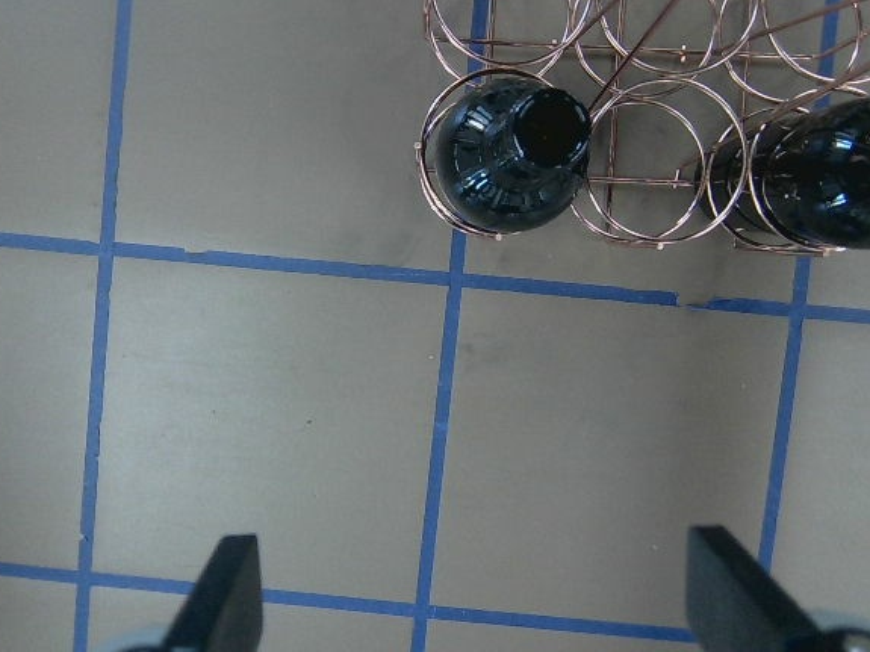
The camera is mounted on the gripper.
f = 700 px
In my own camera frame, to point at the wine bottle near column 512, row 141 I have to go up.
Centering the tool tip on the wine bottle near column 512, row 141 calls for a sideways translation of 1.9 centimetres right.
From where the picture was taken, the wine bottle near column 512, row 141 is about 23.0 centimetres away.
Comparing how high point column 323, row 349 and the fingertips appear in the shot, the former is higher.
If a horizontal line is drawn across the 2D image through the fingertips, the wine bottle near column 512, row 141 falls above it.
